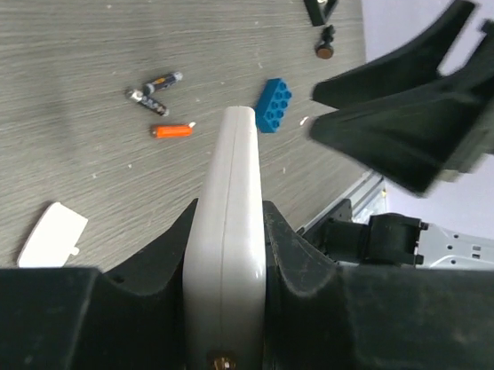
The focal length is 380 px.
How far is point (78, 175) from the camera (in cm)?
29.2
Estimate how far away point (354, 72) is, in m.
0.281
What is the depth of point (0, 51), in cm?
24.7
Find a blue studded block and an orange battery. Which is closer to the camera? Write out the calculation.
Blue studded block: at (271, 107), depth: about 46.5 cm
Orange battery: at (171, 130), depth: about 35.4 cm
Depths: 35.4 < 46.5
Closer to the camera: orange battery
